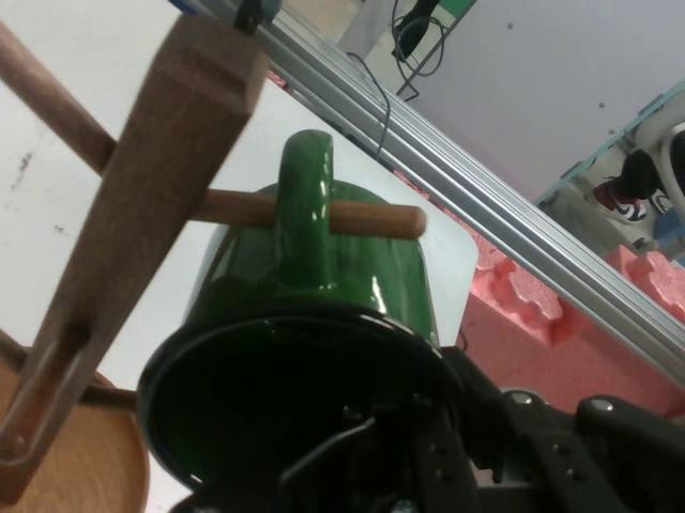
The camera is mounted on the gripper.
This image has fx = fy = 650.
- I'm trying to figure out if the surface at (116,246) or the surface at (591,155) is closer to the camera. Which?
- the surface at (116,246)
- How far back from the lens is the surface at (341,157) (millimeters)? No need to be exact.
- 680 mm
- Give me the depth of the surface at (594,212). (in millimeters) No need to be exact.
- 2035 mm
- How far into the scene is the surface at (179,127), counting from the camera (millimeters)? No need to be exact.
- 142 mm
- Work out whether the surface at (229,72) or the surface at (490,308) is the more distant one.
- the surface at (490,308)
